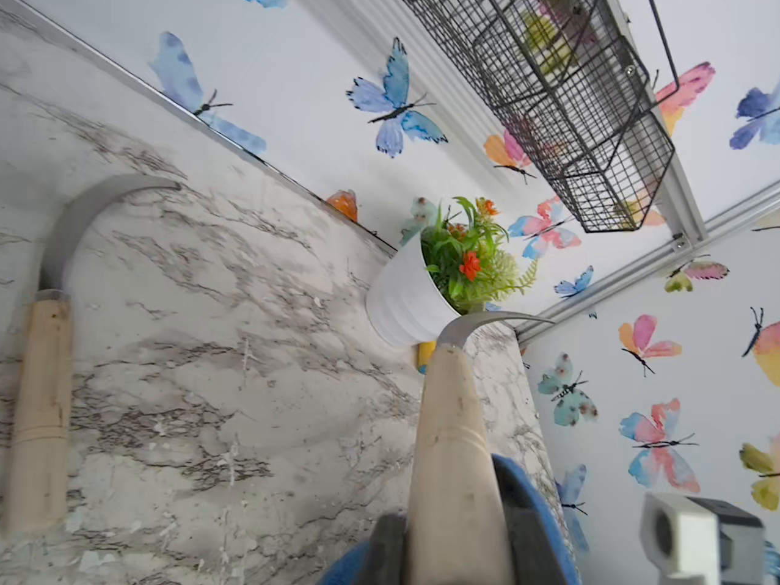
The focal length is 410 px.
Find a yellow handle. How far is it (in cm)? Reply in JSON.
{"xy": [36, 476], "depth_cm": 21.5}
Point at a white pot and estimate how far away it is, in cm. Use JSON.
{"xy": [407, 305], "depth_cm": 47.7}
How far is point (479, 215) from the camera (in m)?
0.463
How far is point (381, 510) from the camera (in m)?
0.409
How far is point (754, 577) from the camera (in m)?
0.178
